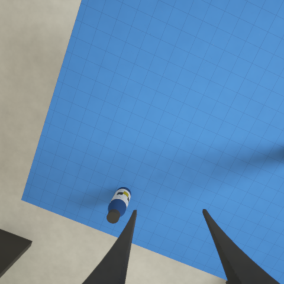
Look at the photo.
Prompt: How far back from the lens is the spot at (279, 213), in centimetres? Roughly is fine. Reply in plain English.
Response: Looking through the camera, the spot at (279, 213) is about 48 cm away.

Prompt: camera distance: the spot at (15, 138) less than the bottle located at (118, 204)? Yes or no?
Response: No.

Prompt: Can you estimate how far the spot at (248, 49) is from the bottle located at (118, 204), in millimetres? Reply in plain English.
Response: The segment joining the bottle located at (118, 204) and the spot at (248, 49) has a length of 513 mm.

